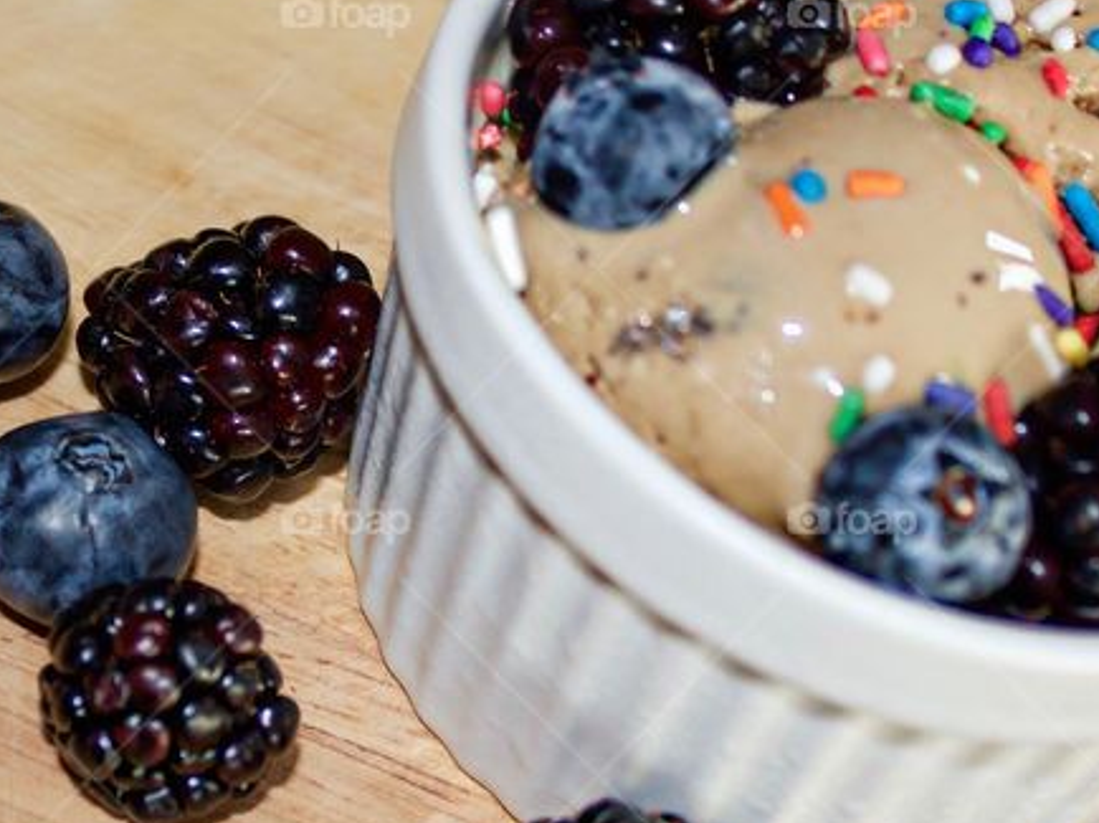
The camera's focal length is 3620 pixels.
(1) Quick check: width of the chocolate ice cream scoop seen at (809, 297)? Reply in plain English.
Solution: Roughly 0.039 m.
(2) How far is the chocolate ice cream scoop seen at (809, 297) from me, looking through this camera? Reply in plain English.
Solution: Depth: 0.280 m.
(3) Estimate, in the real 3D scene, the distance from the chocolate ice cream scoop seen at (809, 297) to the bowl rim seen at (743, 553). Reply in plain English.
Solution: It comes to 0.023 m.
